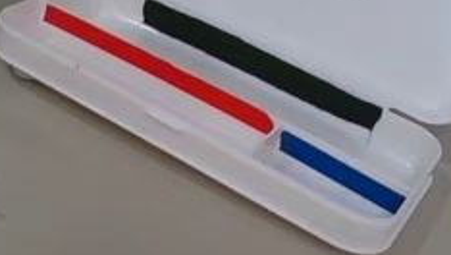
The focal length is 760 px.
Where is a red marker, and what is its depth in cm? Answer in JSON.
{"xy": [85, 29], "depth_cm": 35.6}
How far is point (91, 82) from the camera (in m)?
0.320
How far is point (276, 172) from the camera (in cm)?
29.1
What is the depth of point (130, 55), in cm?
35.1
